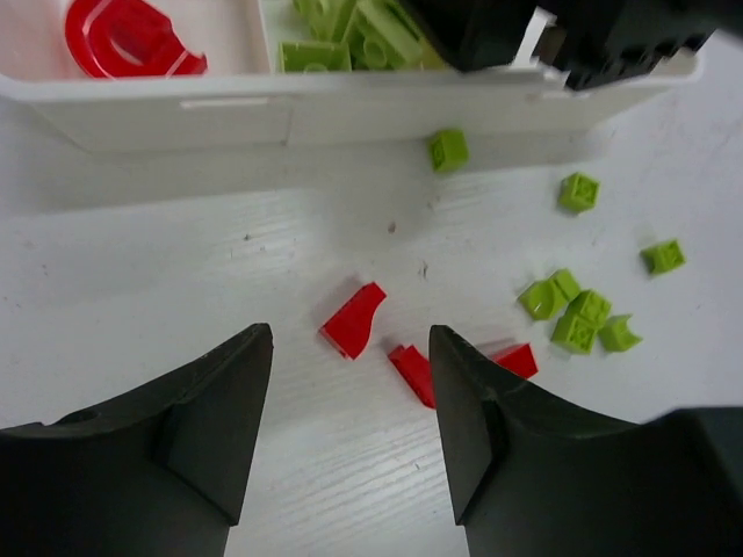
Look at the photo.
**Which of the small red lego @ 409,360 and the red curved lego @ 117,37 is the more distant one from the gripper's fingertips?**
The red curved lego.

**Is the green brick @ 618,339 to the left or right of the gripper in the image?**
Right.

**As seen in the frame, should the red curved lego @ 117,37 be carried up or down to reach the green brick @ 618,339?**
Down.

